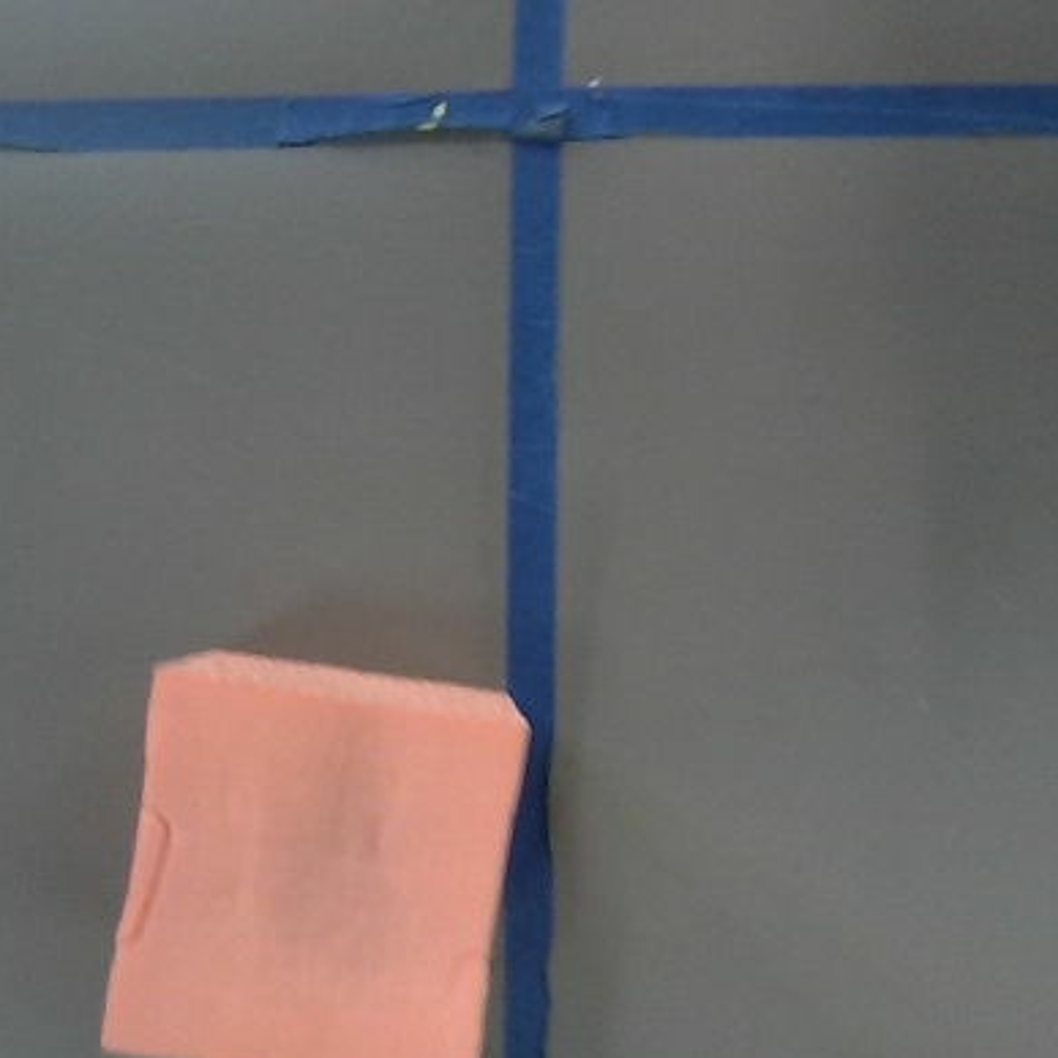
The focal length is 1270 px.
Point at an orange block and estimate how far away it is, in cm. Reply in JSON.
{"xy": [306, 933], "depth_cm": 19.7}
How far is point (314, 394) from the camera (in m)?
0.249
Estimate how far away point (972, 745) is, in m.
0.255
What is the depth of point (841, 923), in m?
0.259
